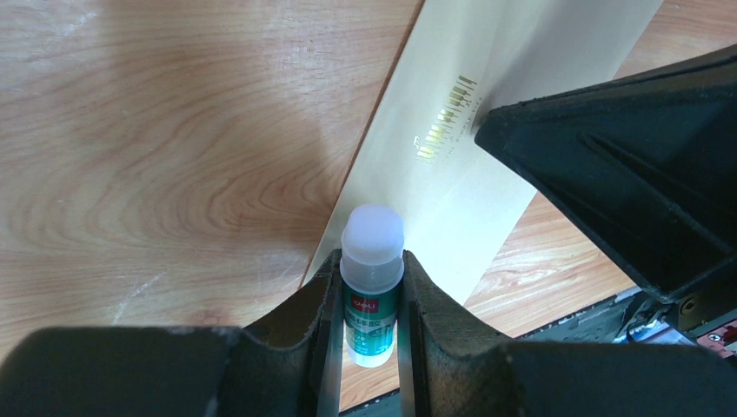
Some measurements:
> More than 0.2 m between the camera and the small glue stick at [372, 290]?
no
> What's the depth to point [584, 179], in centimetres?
12.1 cm.
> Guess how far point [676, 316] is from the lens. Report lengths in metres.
Estimated at 0.108 m.
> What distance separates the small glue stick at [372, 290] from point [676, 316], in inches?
I'd say 3.5 in.
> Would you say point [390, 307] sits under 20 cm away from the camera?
yes
